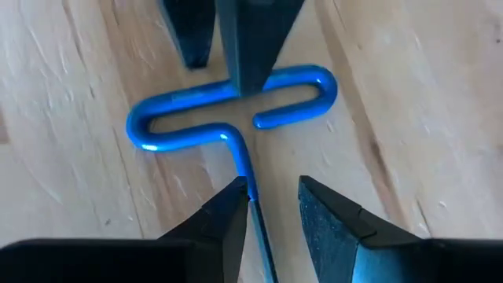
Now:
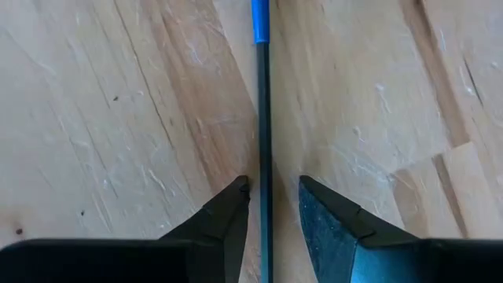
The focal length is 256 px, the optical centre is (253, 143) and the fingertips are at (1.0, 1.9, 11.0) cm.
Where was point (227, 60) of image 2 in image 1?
[207, 190]
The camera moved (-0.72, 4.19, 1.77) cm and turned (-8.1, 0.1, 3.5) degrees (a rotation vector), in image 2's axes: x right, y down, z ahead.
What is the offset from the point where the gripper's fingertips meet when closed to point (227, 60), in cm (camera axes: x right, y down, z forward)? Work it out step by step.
Match in image 1: (207, 190)
Lens distortion: small
With the camera's turn undone = (207, 190) rotated by (8.1, -0.1, -3.5) degrees = (209, 156)
Shift in y = 156 - 60 = 96 px
Pixels from centre = 156 - 143 = 13 px
Depth = (focal length * move down - pixels from centre * move ahead) / shift = (256 * 4.19 - 13 * 1.77) / 96 = (1072.64 - 23.01) / 96 = 1049.63 / 96 = 10.9 cm
Right of the camera = (x - centre x) * depth / focal length = (227 - 253) * 10.9 / 256 = -1.1 cm
Down from the camera = (y - centre y) * depth / focal length = (60 - 143) * 10.9 / 256 = -3.5 cm
From the fingertips = (right, down, depth) - fingertips = (-1.1, -3.5, 10.9) - (1.0, 1.9, 11.0) = (-2.1, -5.4, -0.1) cm
Between the fingers? no
